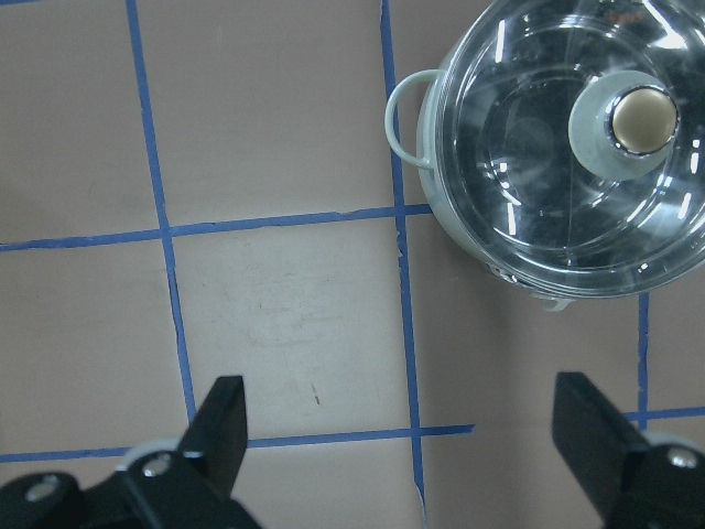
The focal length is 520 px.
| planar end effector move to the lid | right by 14.8 cm, up by 6.1 cm |
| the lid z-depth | 33.2 cm |
